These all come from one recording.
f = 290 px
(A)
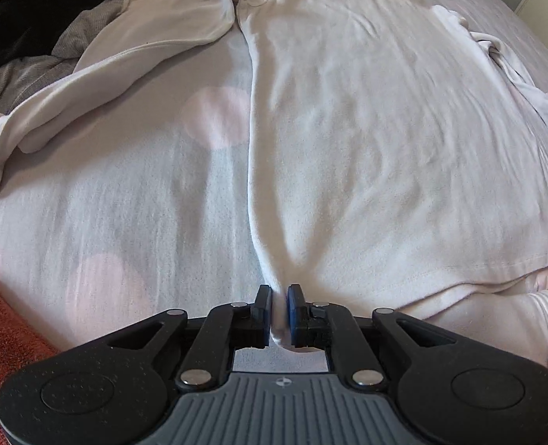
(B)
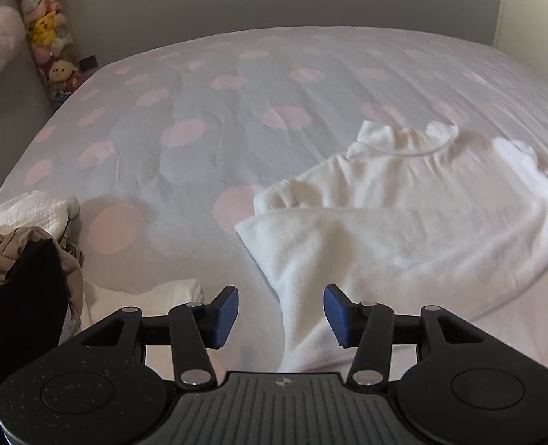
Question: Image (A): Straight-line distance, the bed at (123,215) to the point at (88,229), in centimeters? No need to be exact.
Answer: Approximately 3 centimeters.

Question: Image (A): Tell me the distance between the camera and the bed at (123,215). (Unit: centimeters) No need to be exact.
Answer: It's roughly 19 centimeters from the lens.

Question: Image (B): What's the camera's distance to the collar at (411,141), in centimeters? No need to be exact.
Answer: It's roughly 33 centimeters from the lens.

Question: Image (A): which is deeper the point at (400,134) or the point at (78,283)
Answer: Looks like the point at (400,134).

